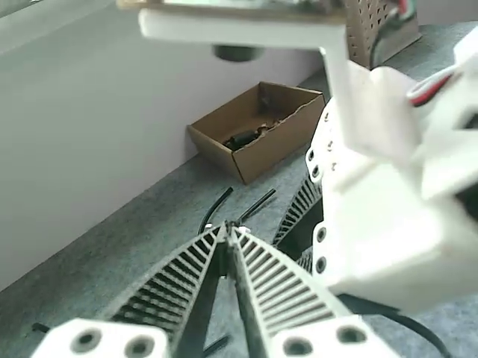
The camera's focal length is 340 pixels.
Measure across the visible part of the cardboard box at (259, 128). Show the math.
Real span ≈ 17.8 cm
Opposite edges: (210, 159), (320, 92)
Span in pixels = √((320 - 210)² + (159 - 92)²) = 129 px
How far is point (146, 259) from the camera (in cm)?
38.1
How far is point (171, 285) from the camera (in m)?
0.091
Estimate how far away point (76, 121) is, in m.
0.435
